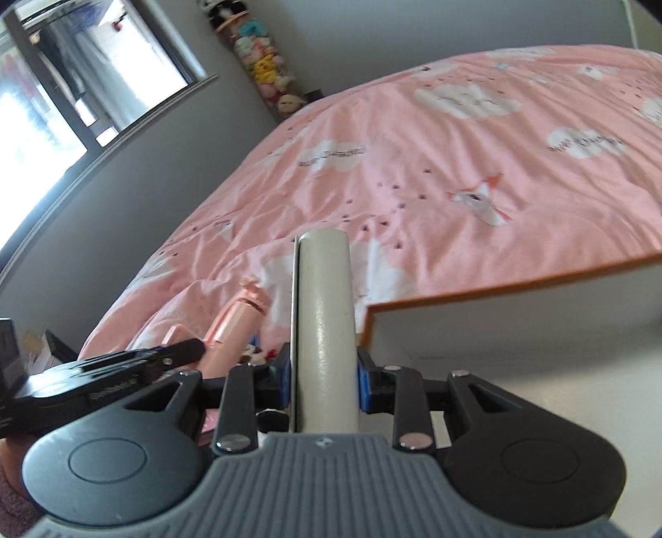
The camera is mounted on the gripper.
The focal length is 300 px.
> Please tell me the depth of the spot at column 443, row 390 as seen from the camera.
8.8 cm
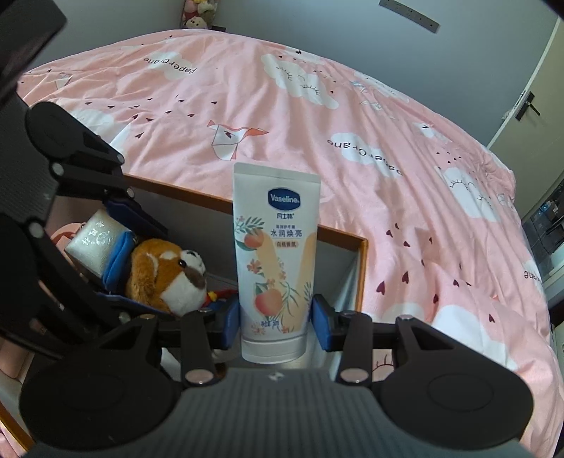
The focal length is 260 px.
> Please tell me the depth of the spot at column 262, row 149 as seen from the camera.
39.4 cm
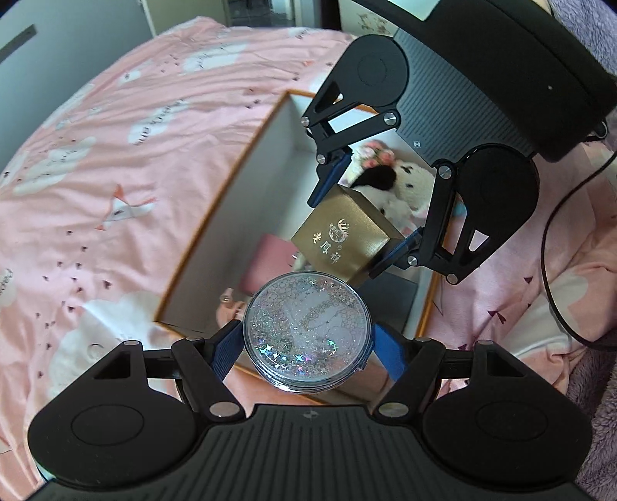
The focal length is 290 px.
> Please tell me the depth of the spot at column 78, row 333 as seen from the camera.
27.6 cm
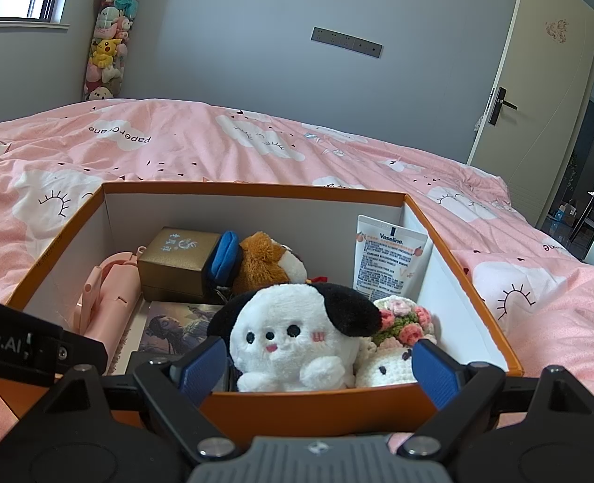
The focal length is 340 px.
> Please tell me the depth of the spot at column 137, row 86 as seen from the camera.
200.7 cm
